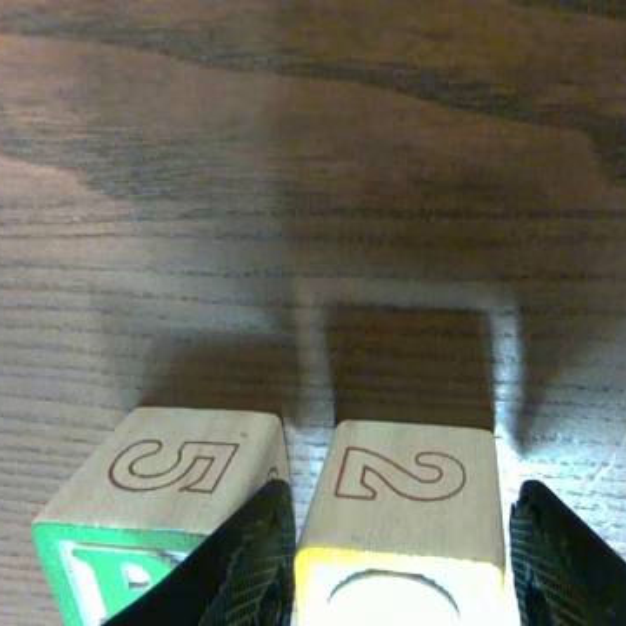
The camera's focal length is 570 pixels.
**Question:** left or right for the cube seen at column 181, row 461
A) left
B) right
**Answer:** A) left

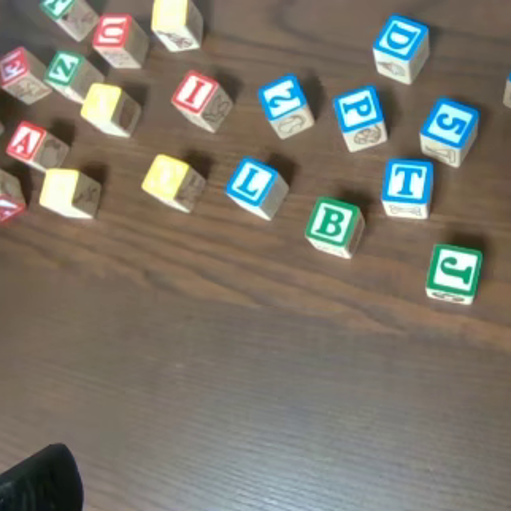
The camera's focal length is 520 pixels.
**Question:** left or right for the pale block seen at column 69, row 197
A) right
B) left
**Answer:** B) left

